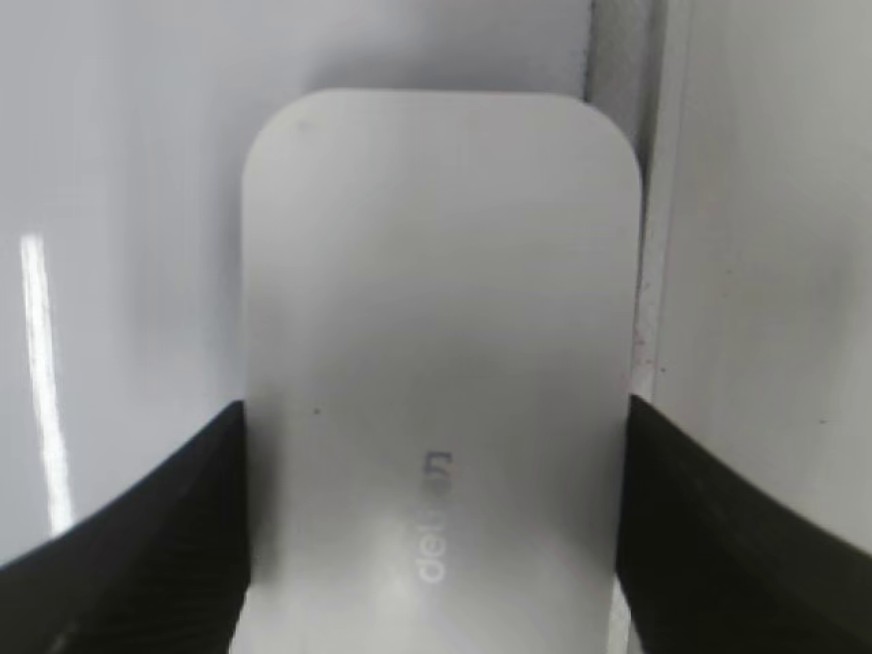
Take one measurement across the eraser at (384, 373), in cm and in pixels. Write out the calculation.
True span ≈ 5.9 cm
Edge pixels: (246, 371), (626, 378)
Apparent span = √((626 - 246)² + (378 - 371)²) = 380 px
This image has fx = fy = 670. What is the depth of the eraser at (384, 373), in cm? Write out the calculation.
Distance from the camera = focal length × true span / apparent span = 670 × 5.9 / 380 = 10.4 cm
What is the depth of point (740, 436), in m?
0.15
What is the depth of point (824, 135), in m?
0.14
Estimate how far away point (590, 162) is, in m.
0.10
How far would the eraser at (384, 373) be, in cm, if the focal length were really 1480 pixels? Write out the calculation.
Distance from the camera = focal length × true span / apparent span = 1480 × 5.9 / 380 = 23.0 cm
